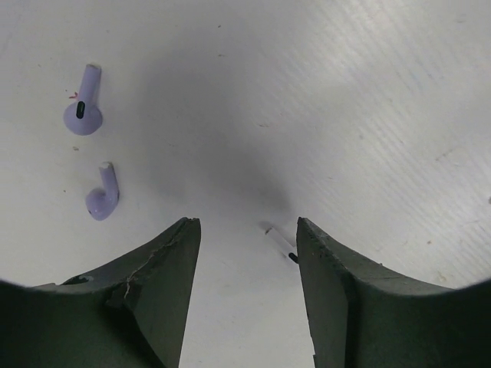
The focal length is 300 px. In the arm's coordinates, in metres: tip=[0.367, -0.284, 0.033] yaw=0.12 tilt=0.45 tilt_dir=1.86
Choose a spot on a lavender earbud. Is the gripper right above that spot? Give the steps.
Lavender earbud: at (101, 201)
Where the gripper would land: (248, 209)
Offset right in the picture ≈ -0.079 m
Offset up in the picture ≈ 0.004 m
Picture right, in the arm's axes = (cos(yaw), sin(yaw)) = (cos(0.12), sin(0.12)) = (0.993, 0.120)
Picture up, in the arm's axes = (-sin(yaw), cos(yaw)) = (-0.120, 0.993)
Move = offset right · picture right + offset up · picture up = -0.079 · (0.993, 0.120) + 0.004 · (-0.120, 0.993) = (-0.079, -0.006) m
Target = tip + move = (0.367, -0.284) + (-0.079, -0.006) = (0.288, -0.290) m
Distance to move = √((-0.079)² + (-0.006)²) = 0.079 m
Lined up (within 0.02 m)? 0.079 ≥ 0.02, so no
